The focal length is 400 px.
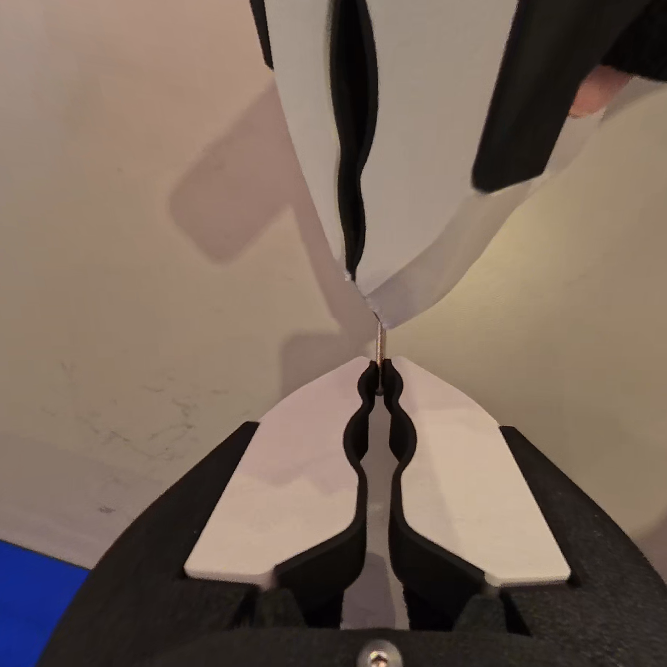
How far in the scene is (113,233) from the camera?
254 millimetres

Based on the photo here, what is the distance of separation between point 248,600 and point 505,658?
0.122 feet

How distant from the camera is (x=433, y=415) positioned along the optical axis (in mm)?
95

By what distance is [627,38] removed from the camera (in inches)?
2.15

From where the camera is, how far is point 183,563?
64mm

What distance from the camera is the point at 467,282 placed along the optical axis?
0.714ft

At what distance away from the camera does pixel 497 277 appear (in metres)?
0.214

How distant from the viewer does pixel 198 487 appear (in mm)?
79

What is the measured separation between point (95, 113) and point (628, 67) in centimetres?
26.6

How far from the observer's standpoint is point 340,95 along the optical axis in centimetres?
8.1

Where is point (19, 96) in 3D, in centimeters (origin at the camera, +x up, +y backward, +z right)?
(12.2, -25.9, -16.3)

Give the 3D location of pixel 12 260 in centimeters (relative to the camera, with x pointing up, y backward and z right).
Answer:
(3.7, -26.7, -18.2)

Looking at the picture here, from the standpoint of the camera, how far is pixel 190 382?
25.1cm

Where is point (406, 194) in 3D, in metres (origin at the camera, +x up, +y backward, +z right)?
(0.023, -0.071, 0.013)
